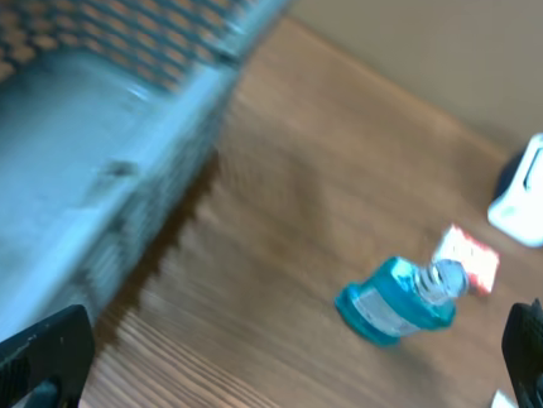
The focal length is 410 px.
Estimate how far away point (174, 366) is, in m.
0.39
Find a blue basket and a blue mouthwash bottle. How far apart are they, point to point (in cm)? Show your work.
Blue basket: pixel (70, 53), depth ≈ 48.8 cm
Blue mouthwash bottle: pixel (398, 305), depth ≈ 36.9 cm
Offset across the image ≈ 45.1 cm
Depth offset = 48.8 - 36.9 = 11.9 cm
Straight-line distance = sqrt(offset across the image^2 + depth offset^2) = sqrt(45.1^2 + 11.9^2) = 46.6 cm
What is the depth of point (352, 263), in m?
0.50
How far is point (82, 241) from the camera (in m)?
0.15
